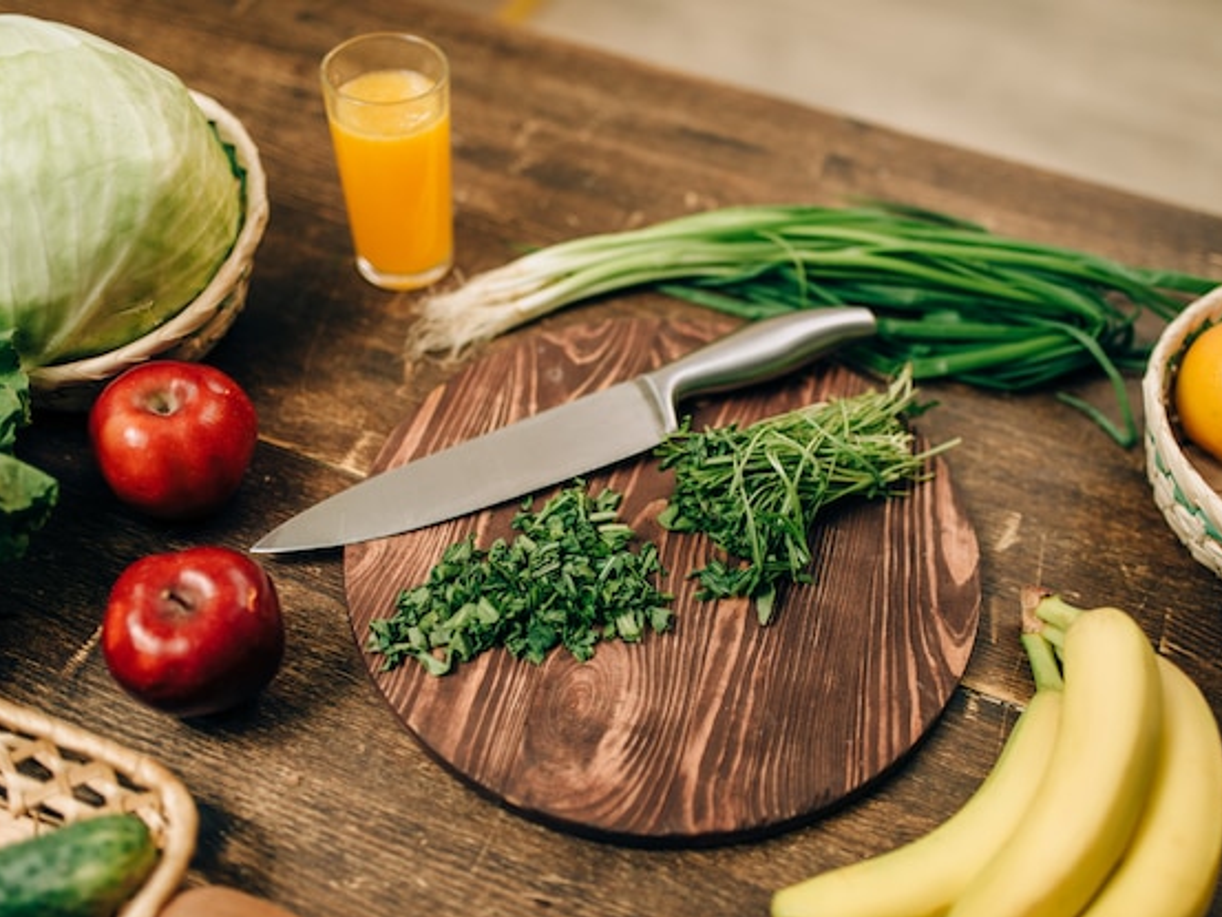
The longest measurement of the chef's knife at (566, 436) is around 0.32 metres.
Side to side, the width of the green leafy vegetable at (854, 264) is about 0.08 metres.
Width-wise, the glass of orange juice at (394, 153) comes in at 0.06 metres.
